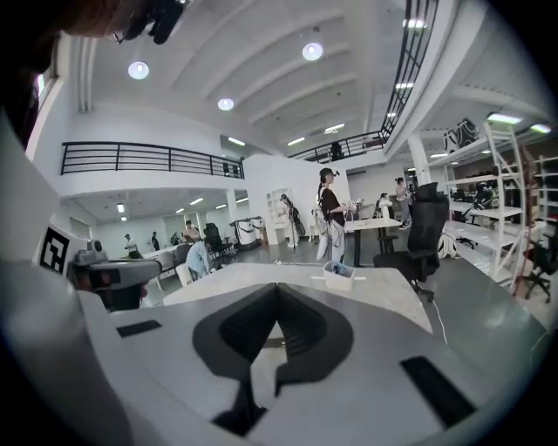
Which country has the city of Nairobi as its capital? Nairobi is the capital of Kenya.
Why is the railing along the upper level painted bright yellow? It isn't yellow; the railing is black.
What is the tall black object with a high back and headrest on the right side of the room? It is a black office chair.
What depth does the camera see the small tub at 339,279 at? approximately 1.5 ft
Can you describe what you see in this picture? I see a large white workshop with a black-railed upper level, several people, desks, office chairs and shelving, viewed past my dark gripper jaws with a pale table ahead.
